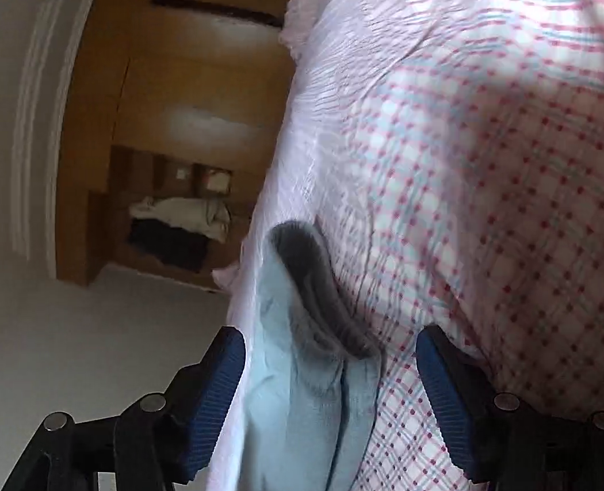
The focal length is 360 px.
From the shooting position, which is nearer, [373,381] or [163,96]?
[373,381]

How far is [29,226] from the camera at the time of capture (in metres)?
2.623

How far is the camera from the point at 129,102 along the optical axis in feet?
8.321

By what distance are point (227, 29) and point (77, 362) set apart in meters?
2.848

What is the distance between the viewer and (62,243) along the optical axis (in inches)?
118.13

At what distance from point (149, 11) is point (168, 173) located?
5.141 ft

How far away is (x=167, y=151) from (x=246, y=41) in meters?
1.104

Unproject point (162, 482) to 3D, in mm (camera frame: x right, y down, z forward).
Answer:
(-29, 47, 55)

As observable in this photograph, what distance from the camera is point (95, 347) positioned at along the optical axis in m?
2.496

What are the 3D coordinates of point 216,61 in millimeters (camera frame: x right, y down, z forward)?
(-700, -1435, 2465)

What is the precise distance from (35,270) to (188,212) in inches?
69.88

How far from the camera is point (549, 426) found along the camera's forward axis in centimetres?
5.9

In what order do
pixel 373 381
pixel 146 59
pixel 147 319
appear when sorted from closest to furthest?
pixel 373 381, pixel 146 59, pixel 147 319

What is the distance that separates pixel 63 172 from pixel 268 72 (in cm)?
210.6

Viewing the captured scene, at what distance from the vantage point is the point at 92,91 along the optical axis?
2.465 m

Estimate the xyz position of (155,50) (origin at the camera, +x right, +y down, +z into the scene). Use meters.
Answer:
(-1.227, -1.557, 2.378)

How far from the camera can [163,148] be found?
8.972ft

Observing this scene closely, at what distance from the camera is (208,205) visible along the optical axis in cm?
329.5

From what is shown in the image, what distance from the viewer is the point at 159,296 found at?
3.455 m

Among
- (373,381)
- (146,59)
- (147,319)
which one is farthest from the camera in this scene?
(147,319)

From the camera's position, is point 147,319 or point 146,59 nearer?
point 146,59

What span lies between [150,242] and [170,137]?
1218mm

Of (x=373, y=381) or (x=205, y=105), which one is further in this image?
(x=205, y=105)
